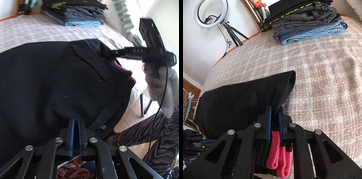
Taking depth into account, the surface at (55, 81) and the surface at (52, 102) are 37 millimetres apart.
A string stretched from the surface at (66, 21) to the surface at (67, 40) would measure 128 millimetres.
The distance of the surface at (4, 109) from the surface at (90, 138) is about 129 millimetres.
